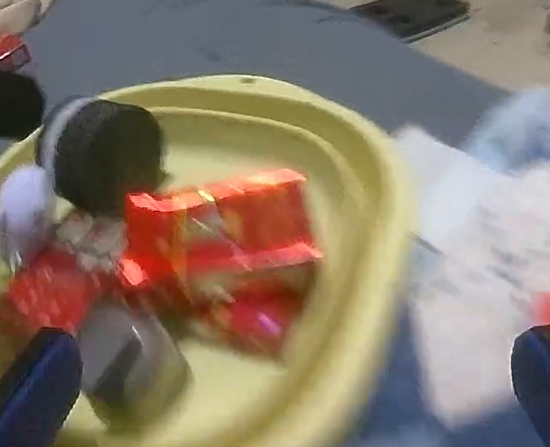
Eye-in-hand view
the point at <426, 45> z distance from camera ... 53 in
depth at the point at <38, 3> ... 23 in
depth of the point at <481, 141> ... 13 in
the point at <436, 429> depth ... 8 in
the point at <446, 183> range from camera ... 12 in
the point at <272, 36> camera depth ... 19 in
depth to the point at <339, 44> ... 18 in
